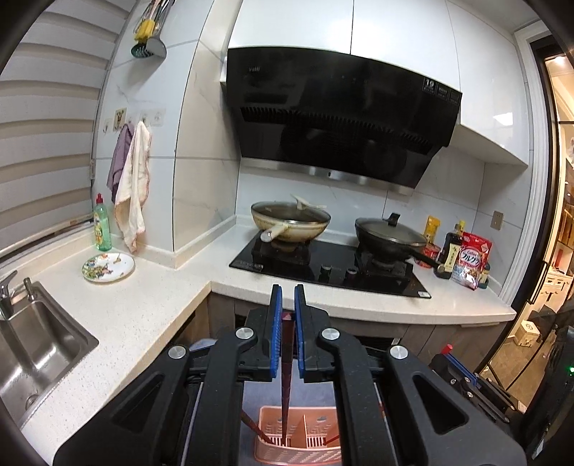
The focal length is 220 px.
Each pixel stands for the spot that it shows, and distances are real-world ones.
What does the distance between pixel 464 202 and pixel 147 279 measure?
157.8 cm

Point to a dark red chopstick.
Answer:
[287, 376]

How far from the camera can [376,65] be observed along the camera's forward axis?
542mm

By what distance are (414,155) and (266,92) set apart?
685 millimetres

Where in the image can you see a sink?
(32,358)

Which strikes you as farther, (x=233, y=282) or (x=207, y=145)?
(x=207, y=145)

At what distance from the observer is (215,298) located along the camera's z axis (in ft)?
2.197

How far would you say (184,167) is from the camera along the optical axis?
62.6 cm

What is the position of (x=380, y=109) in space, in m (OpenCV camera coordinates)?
(0.329, -0.438, 0.649)

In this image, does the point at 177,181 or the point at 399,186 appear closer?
the point at 177,181

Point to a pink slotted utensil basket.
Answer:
(298, 455)

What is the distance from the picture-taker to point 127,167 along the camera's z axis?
21.32 inches

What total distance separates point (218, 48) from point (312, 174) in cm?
72.0

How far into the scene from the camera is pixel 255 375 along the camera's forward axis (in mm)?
66

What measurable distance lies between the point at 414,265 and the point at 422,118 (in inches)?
27.50

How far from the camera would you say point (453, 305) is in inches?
25.00

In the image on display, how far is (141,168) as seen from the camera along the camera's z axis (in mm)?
565

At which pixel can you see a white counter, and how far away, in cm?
(151, 315), 43.3 cm

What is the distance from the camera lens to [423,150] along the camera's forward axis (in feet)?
2.546

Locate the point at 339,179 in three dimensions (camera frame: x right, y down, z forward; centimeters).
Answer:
(25.0, -25.7, 102.4)

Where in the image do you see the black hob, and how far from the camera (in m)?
(334,272), 0.805 m

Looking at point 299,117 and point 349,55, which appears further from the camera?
point 299,117
